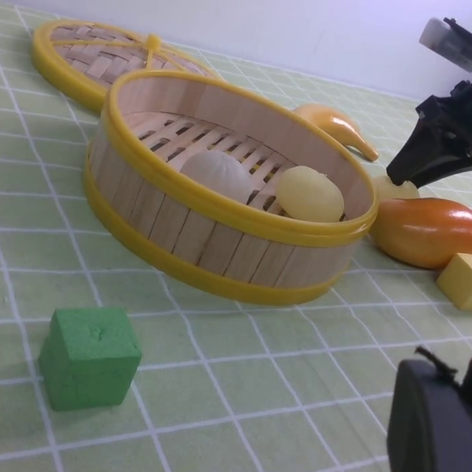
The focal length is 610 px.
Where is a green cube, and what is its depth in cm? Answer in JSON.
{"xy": [90, 351], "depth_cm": 27.2}
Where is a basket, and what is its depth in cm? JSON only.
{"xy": [261, 258], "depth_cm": 38.5}
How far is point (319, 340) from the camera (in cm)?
40.2
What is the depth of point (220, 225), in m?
0.372
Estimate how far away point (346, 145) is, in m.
0.718
